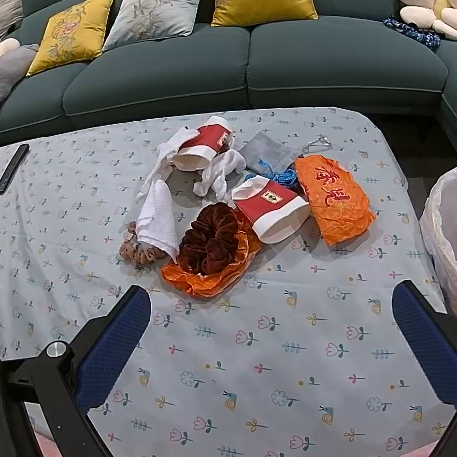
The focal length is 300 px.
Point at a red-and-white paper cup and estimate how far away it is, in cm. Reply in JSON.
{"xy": [196, 153], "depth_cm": 40.4}
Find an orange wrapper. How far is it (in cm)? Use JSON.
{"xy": [341, 212], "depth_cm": 35.4}
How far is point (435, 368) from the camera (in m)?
0.074
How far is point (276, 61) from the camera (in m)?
0.869
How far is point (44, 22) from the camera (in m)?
1.077
